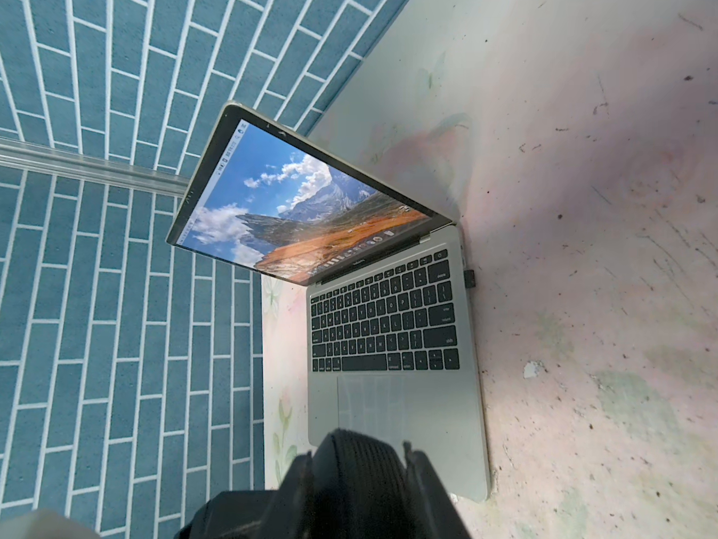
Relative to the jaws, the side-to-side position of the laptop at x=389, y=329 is four centimetres right.
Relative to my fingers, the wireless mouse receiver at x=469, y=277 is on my right.
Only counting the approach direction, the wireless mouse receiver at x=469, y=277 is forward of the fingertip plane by twenty-one centimetres.
